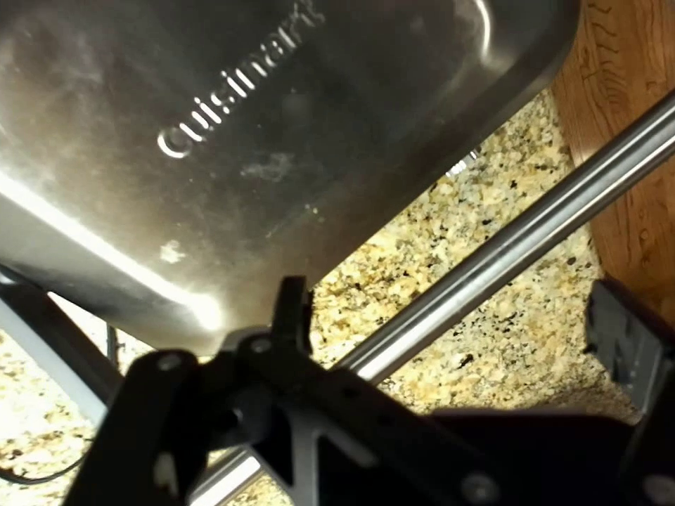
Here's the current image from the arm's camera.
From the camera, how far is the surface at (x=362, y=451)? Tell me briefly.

The depth is 0.080 m.

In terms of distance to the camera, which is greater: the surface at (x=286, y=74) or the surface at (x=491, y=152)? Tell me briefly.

The surface at (x=491, y=152) is the more distant one.

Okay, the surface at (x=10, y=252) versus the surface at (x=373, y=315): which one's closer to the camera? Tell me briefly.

Should be the surface at (x=10, y=252).

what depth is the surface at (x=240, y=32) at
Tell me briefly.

Depth: 0.189 m.

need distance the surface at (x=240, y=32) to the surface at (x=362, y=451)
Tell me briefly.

Close to 0.160 m.

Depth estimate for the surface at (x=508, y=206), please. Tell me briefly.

That's 0.433 m.

